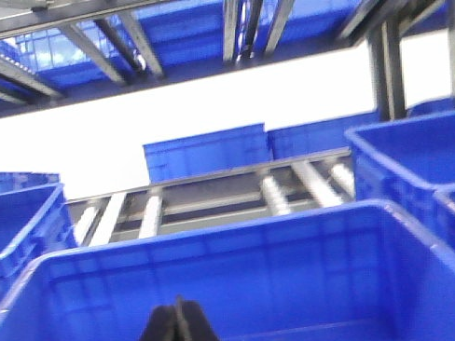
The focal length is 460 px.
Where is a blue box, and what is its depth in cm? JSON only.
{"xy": [241, 146], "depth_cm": 155.2}
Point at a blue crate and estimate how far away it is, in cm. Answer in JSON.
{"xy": [338, 305], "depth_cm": 56.7}
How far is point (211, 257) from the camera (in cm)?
55.1
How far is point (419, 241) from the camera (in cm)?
43.3
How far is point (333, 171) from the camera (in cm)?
114.2
